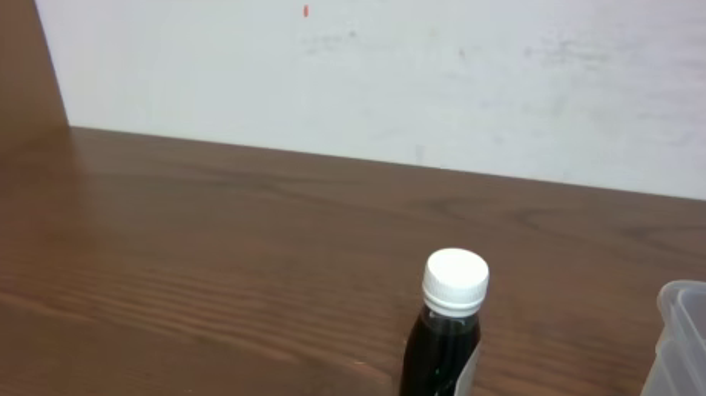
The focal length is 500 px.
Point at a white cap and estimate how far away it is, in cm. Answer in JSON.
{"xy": [456, 270], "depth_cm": 23.0}
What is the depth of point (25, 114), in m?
0.639
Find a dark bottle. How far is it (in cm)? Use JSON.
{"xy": [442, 343], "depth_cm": 24.0}
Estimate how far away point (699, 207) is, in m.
0.534
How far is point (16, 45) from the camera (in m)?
0.611
